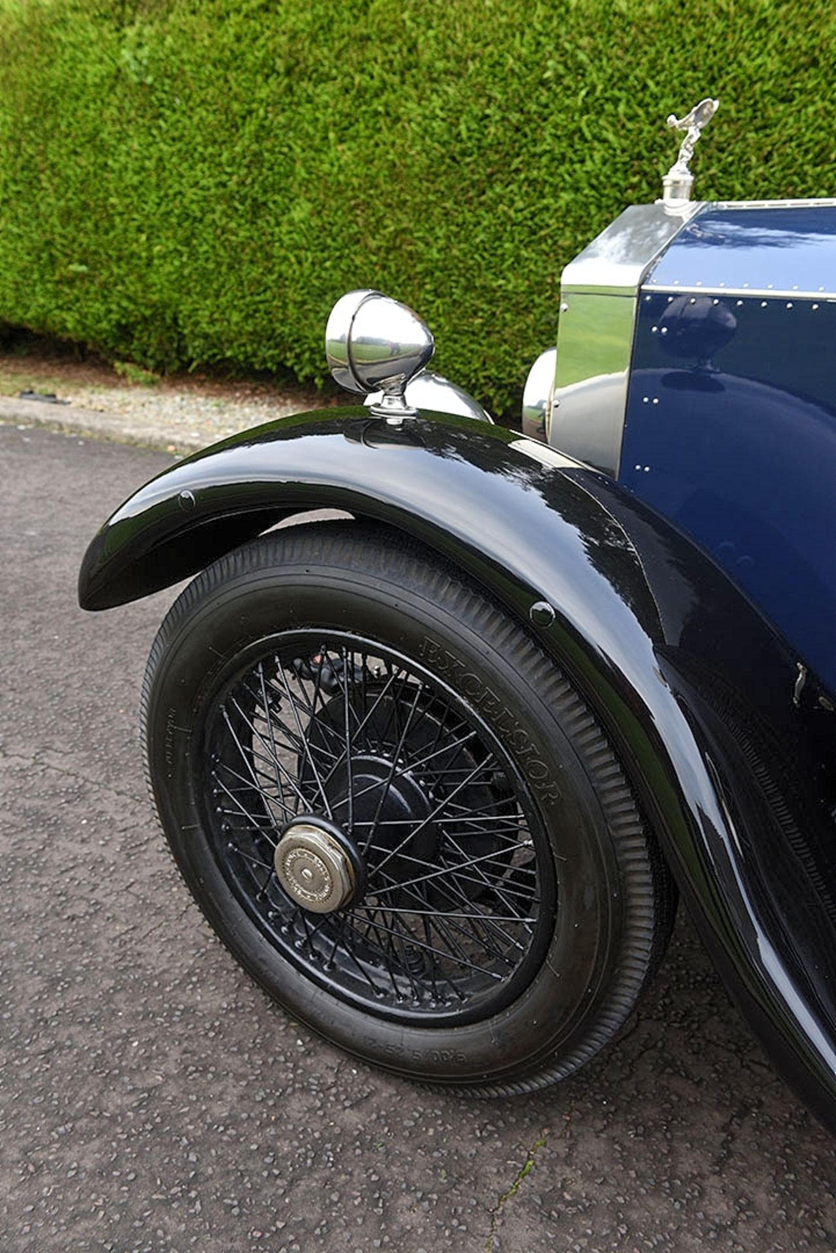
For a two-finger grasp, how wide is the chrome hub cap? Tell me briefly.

That'd be about 0.12 m.

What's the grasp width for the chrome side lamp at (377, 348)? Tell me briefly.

Best guess: 0.12 m.

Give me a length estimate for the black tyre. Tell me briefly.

That's around 0.74 m.

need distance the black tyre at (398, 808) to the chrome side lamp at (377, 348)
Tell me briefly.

The distance is about 0.55 m.

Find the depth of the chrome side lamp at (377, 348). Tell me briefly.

Somewhere near 1.70 m.

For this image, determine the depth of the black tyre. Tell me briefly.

Estimated at 1.72 m.

